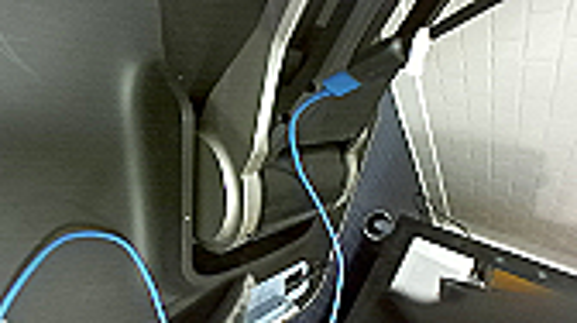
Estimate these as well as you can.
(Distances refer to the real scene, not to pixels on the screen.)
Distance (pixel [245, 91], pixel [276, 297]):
294 mm.
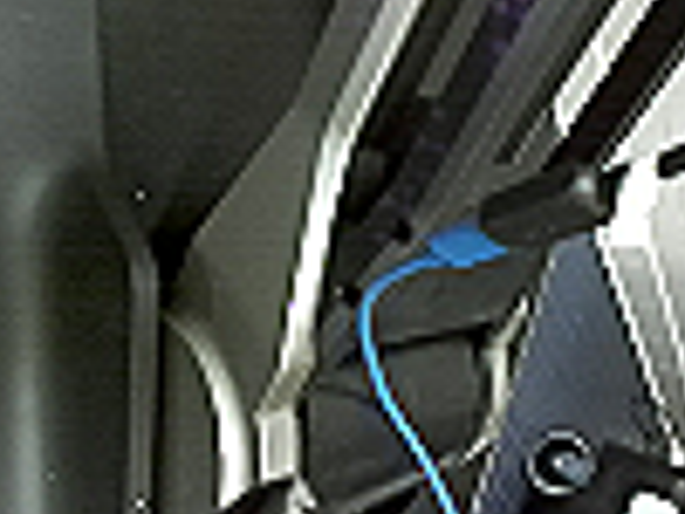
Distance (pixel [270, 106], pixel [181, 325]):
175 mm.
